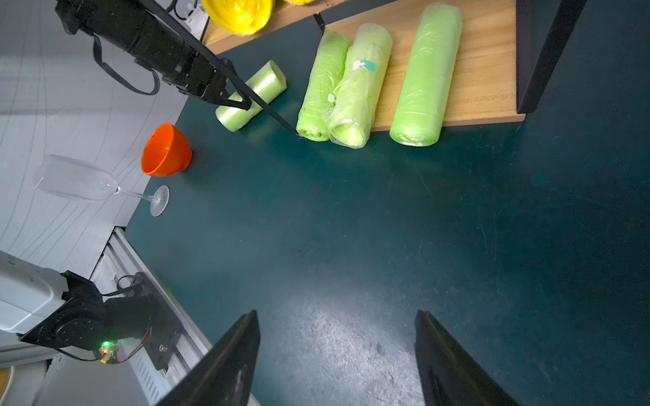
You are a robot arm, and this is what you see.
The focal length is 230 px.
- distance camera the point at 495,106
Give it in millimeters.
- Approx. 242mm
- Between the point at 491,293 and the point at 349,339, what's closest to the camera?
- The point at 491,293
- Checking: how far is the point at 349,339 from the point at 439,178 (millimeters)?
- Approx. 197mm
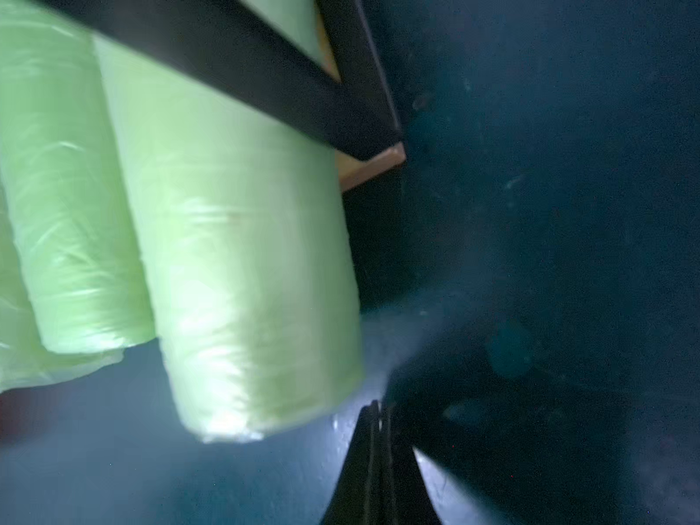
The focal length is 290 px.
- distance camera the point at 495,184
Give it in millimeters.
- Approx. 78mm
- Between the point at 575,208 and the point at 106,315, what's closest to the camera?
- The point at 575,208
- Checking: how far is the point at 495,184 from the point at 453,175 (millimeters)?
- Approx. 12mm
